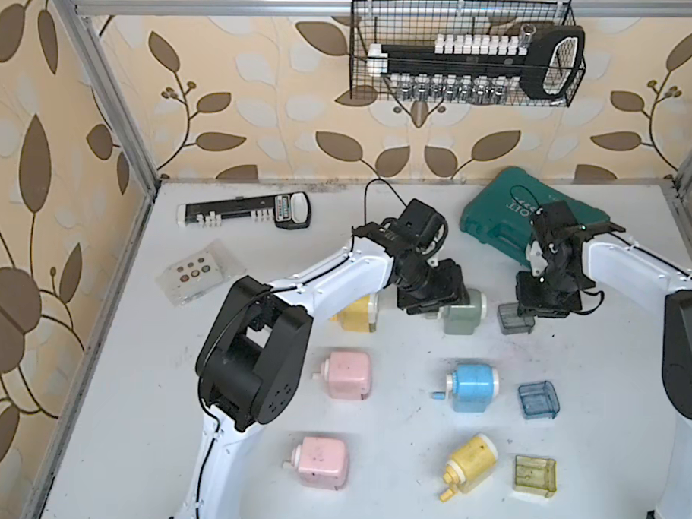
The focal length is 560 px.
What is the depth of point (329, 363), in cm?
88.0
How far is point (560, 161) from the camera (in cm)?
121.9
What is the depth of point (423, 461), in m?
0.857
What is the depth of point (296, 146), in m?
1.192
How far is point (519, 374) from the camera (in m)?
0.957
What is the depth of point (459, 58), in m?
0.854
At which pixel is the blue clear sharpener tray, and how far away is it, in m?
(539, 400), 0.920 m
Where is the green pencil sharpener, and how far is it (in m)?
(460, 320), 0.956 m
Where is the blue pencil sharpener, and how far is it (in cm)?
(469, 387), 85.0 cm
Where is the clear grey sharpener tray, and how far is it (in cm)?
(510, 324), 100.0 cm
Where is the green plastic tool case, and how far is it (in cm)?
(513, 207), 111.3 cm
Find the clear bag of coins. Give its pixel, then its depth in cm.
(214, 264), 105.8 cm
